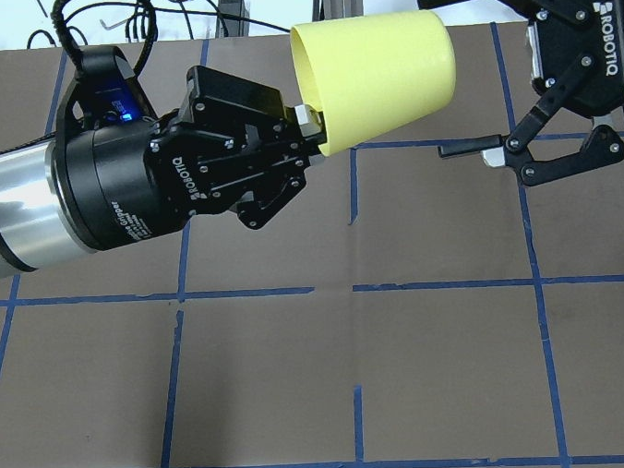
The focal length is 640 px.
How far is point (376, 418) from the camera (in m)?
0.81
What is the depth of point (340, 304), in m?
0.87
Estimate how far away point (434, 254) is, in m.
0.90
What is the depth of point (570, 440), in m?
0.78
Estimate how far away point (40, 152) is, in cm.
39.2
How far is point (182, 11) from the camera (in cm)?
118.4
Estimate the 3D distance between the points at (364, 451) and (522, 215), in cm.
40.2
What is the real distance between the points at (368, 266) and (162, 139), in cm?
53.9
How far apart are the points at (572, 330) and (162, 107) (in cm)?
63.2
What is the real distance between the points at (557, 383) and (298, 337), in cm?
33.8
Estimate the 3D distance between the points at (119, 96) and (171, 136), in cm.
8.7
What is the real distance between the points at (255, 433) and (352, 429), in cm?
12.2
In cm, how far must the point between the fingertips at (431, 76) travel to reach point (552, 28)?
7.3
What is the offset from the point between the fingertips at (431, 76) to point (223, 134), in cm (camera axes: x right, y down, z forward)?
-12.7, 3.7, -0.5
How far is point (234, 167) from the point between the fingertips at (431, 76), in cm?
13.5
